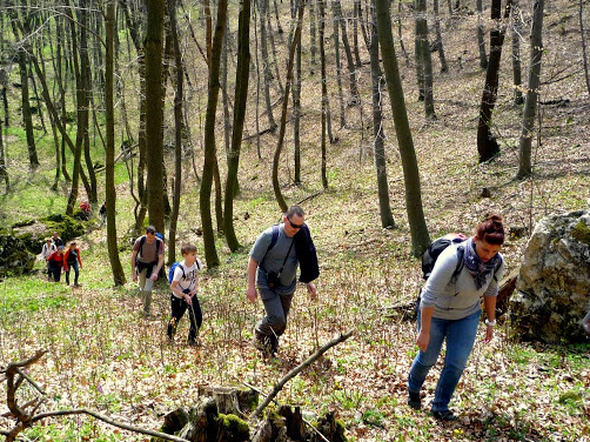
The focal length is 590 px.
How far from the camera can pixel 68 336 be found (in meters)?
8.46

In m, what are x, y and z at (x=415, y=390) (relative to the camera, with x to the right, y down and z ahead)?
(1.11, 1.57, 5.63)

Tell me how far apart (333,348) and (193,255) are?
6.70 ft

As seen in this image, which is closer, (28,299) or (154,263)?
(154,263)

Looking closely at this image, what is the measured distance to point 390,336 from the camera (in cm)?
755

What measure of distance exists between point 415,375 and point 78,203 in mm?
26078

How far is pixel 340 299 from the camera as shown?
9620 mm

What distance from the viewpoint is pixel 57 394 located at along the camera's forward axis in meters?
5.69

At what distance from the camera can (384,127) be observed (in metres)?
25.8

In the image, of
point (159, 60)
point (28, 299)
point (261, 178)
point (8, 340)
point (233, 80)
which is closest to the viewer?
point (8, 340)

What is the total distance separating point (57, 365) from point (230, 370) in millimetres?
1999

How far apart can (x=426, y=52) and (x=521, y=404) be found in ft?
61.7

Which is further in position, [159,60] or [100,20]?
[100,20]

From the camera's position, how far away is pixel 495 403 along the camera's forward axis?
579 cm

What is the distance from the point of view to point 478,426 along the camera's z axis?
17.8ft

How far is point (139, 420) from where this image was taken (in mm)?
5223

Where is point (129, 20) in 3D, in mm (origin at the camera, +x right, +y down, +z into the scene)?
(-5700, -6909, 19891)

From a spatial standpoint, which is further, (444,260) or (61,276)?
(61,276)

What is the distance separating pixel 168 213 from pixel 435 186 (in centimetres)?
932

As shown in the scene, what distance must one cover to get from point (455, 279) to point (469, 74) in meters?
26.6

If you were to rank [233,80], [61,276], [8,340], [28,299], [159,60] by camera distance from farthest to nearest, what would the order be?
[233,80] → [61,276] → [28,299] → [159,60] → [8,340]

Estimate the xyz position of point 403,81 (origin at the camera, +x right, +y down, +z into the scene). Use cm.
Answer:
(552, -711, 3024)

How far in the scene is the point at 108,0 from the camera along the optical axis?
11.4m
